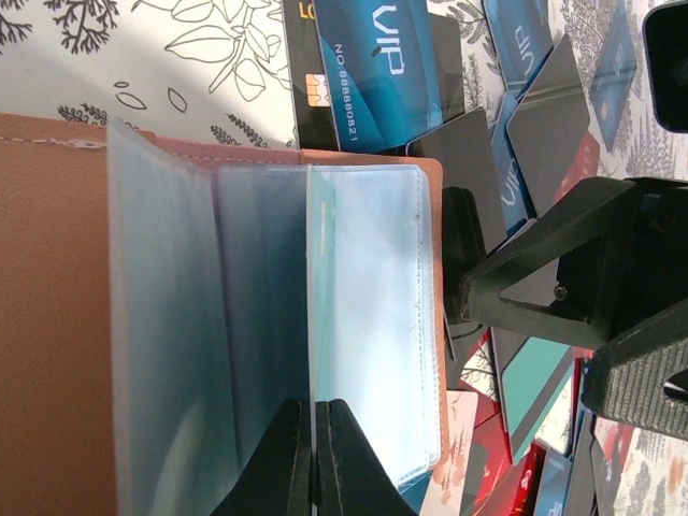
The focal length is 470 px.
Prompt: Give me the range from the camera to the spot at (178, 380).
Response: 89 millimeters.

Prompt: Estimate how far from the lens the spot at (230, 83) is.
Response: 107 millimeters.

Prompt: Tell me the distance from the viewpoint to the spot at (411, 182).
Response: 139 millimeters.

